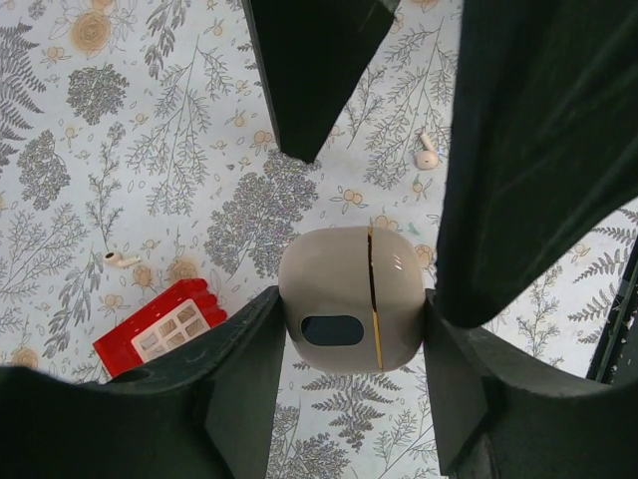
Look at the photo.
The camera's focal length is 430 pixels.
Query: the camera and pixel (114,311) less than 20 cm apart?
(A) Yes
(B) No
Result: B
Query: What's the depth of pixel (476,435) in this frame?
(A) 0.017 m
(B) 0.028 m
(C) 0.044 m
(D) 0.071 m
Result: D
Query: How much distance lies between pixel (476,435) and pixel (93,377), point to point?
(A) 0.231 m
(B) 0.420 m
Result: B
